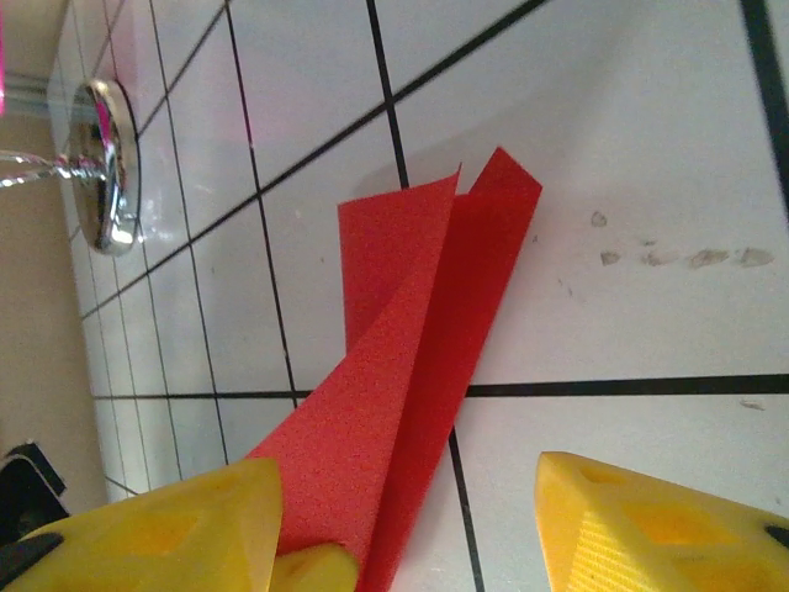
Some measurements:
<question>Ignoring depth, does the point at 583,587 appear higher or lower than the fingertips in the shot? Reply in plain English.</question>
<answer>The point at 583,587 is lower in the shot.</answer>
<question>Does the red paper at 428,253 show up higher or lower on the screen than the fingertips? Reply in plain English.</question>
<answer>In the photo, the red paper at 428,253 appears higher than the fingertips.</answer>
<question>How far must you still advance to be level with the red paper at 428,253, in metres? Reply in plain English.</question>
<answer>The remaining forward travel before the fingers are even with the red paper at 428,253 is 0.076 metres.</answer>
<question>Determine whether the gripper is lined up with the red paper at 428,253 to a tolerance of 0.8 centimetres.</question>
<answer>No</answer>
